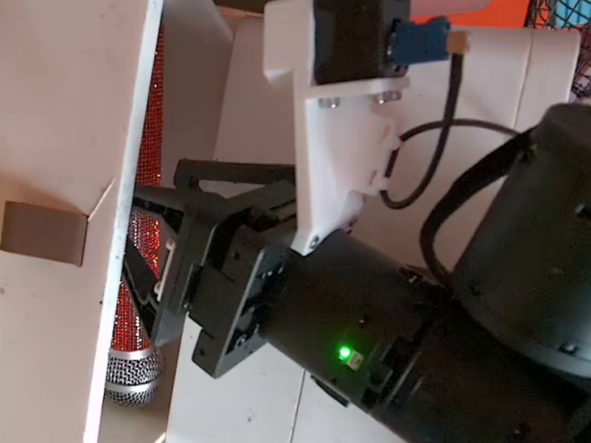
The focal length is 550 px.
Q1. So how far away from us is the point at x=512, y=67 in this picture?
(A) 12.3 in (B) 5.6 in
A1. (A) 12.3 in

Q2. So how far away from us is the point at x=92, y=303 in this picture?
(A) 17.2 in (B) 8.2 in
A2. (B) 8.2 in

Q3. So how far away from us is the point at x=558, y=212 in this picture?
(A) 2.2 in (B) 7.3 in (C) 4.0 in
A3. (B) 7.3 in

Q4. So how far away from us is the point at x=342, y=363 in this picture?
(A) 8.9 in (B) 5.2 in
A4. (A) 8.9 in

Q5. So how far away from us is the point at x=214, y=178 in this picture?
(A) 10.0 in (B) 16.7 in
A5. (A) 10.0 in

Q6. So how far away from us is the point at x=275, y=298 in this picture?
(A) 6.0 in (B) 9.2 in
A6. (B) 9.2 in

